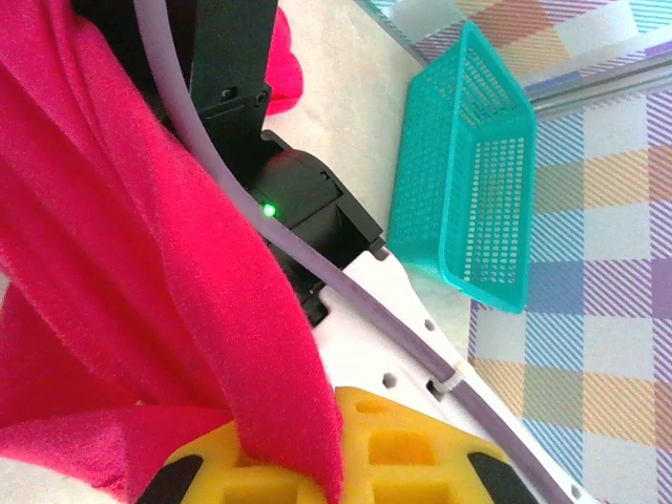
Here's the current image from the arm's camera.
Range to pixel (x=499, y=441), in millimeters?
161 millimeters
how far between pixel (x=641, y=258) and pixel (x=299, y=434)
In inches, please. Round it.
29 inches
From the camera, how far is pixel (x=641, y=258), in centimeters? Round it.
61 centimeters
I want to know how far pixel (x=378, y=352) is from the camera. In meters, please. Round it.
0.15 meters
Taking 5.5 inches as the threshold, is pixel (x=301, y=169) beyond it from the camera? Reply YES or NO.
YES
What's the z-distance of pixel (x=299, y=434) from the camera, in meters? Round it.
0.06 meters
